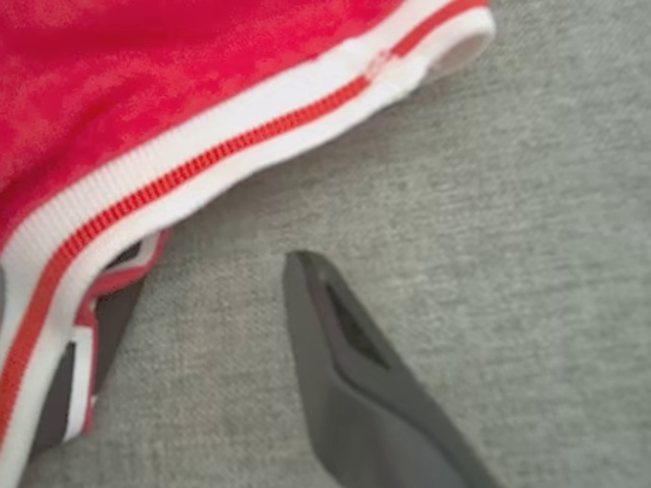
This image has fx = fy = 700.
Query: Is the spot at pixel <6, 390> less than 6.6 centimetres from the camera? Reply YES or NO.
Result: NO
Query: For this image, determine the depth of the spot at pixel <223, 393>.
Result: About 10.9 centimetres
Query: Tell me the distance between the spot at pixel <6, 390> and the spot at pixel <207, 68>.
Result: About 6.0 centimetres
